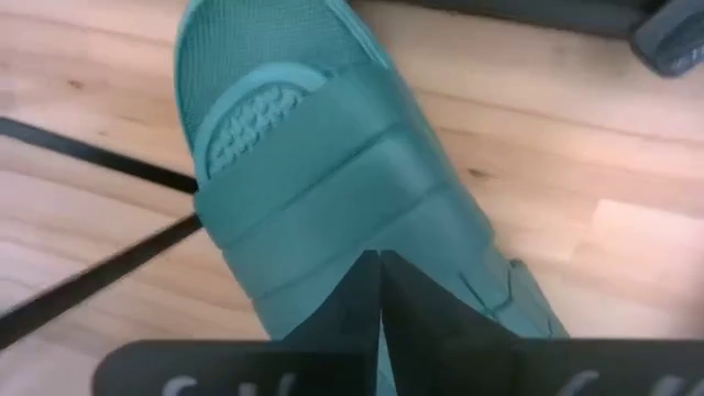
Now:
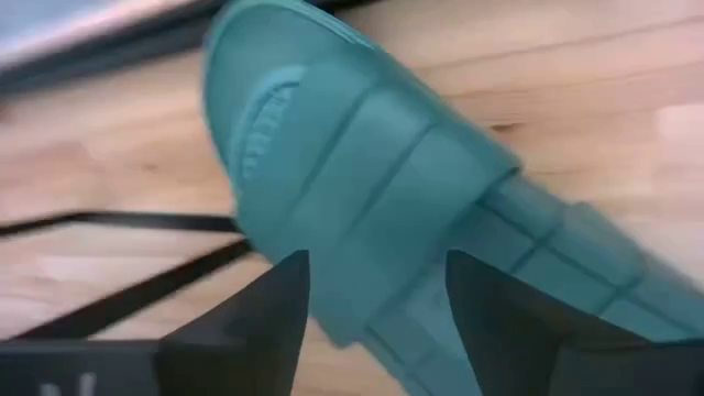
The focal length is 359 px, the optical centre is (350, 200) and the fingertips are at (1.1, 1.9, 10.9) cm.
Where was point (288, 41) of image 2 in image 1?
[304, 32]
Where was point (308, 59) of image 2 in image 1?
[325, 67]
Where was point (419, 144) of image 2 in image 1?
[422, 203]
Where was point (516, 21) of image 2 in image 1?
[520, 79]
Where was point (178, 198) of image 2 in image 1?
[106, 130]
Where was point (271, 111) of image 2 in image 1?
[263, 105]
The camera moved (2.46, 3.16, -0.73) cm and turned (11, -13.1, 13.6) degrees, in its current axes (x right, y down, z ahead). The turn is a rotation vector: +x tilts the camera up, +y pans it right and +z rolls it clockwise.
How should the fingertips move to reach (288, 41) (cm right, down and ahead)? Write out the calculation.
Match in image 1: (304, 32)
Lens distortion: small
With the camera's turn undone = (304, 32) rotated by (-11, 13.1, -13.6) degrees = (359, 116)
Disparity in y = 116 - 41 = 75 px
Pixels from centre = 116 - 200 = -84 px
Depth = (focal length · move down - pixels from centre · move ahead) / disparity = (359 · 3.16 - (-84) · (-0.73)) / 75 = (1134.44 - 61.32) / 75 = 1073.12 / 75 = 14.3 cm
Right of the camera = (x - centre x) · depth / focal length = (288 - 350) · 14.3 / 359 = -2.5 cm
Down from the camera = (y - centre y) · depth / focal length = (41 - 200) · 14.3 / 359 = -6.3 cm
From the fingertips = (right, down, depth) - fingertips = (-2.5, -6.3, 14.3) - (1.1, 1.9, 10.9) = (-3.6, -8.2, 3.4) cm
Is that point where the fingertips would close? no
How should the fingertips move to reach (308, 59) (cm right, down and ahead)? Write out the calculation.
Match in image 1: (325, 67)
Lens distortion: small
With the camera's turn undone = (325, 67) rotated by (-11, 13.1, -13.6) degrees = (385, 140)
Disparity in y = 140 - 59 = 81 px
Pixels from centre = 140 - 200 = -60 px
Depth = (focal length · move down - pixels from centre · move ahead) / disparity = (359 · 3.16 - (-60) · (-0.73)) / 81 = (1134.44 - 43.8) / 81 = 1090.64 / 81 = 13.5 cm
Right of the camera = (x - centre x) · depth / focal length = (308 - 350) · 13.5 / 359 = -1.6 cm
Down from the camera = (y - centre y) · depth / focal length = (59 - 200) · 13.5 / 359 = -5.3 cm
From the fingertips = (right, down, depth) - fingertips = (-1.6, -5.3, 13.5) - (1.1, 1.9, 10.9) = (-2.7, -7.2, 2.6) cm
Is that point where the fingertips would close? no
